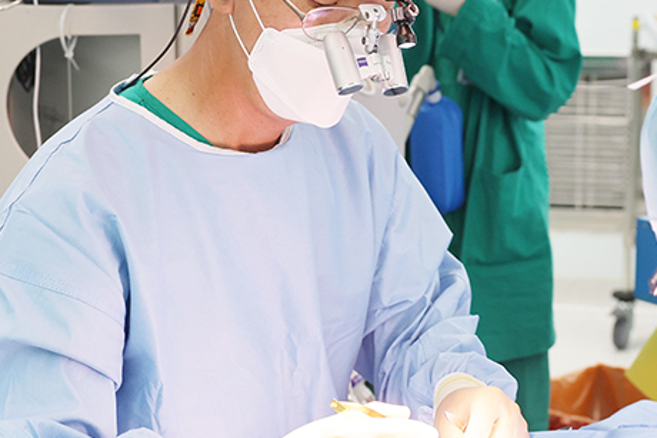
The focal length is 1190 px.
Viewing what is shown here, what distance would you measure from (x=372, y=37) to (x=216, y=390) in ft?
1.51

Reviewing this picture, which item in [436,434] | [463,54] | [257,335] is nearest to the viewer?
[436,434]

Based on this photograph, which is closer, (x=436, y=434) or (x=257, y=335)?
(x=436, y=434)

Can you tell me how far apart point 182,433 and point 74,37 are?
84 centimetres

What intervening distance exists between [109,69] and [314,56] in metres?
0.79

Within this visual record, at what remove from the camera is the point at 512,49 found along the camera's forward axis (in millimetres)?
2385

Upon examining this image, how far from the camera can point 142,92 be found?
150cm

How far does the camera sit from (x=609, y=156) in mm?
4543

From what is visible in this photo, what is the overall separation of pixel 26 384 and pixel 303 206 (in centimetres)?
43

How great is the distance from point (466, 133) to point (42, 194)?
132 centimetres

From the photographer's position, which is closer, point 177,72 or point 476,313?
point 177,72

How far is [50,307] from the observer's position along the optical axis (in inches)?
50.5

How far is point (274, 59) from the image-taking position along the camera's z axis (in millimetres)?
1444

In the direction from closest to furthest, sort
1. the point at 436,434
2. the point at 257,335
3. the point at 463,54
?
the point at 436,434, the point at 257,335, the point at 463,54

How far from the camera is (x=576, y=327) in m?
4.15

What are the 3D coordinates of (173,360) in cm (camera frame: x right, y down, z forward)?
(-18, 16, 141)

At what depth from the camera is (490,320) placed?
2485 millimetres

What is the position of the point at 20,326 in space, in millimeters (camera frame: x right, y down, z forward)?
(-313, 109, 1259)

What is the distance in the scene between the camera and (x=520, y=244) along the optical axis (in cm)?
248

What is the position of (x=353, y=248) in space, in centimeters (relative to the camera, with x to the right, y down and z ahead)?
(3, 4, 159)

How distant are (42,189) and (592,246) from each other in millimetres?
3539

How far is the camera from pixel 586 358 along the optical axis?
3.86 metres
